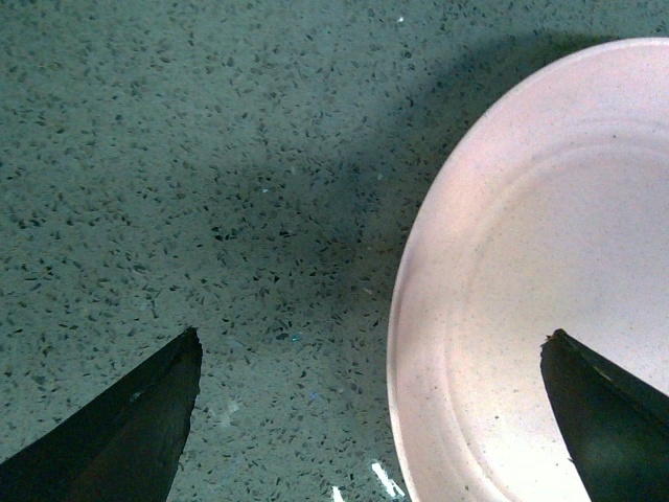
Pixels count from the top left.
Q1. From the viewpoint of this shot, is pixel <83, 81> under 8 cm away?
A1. No

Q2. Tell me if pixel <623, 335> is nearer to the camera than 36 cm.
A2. Yes

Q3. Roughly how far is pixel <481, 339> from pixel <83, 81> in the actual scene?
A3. 16.9 cm

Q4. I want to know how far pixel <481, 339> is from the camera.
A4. 15.7 cm

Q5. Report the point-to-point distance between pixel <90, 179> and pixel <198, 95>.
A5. 4.7 cm

